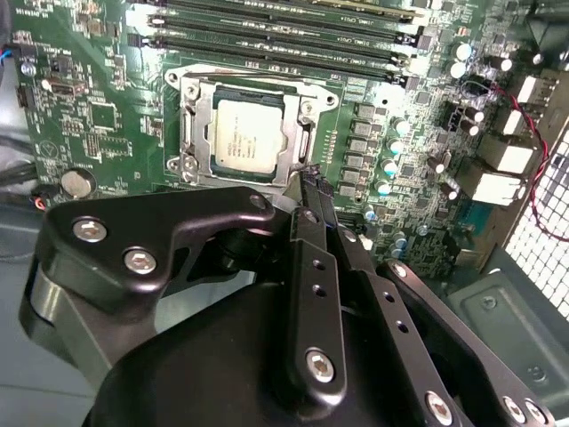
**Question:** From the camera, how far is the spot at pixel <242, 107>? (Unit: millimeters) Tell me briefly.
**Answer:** It's about 206 mm away.

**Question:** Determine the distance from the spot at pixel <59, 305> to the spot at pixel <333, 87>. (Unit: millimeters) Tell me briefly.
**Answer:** Around 180 mm.

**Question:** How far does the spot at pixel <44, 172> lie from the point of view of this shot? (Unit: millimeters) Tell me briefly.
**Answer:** Maybe 241 mm.

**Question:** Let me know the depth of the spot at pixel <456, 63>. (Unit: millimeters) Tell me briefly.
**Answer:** Close to 190 mm.

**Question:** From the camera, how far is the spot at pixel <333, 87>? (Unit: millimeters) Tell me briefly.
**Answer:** I'd estimate 206 mm.

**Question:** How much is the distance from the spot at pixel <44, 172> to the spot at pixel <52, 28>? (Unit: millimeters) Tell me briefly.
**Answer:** I get 95 mm.

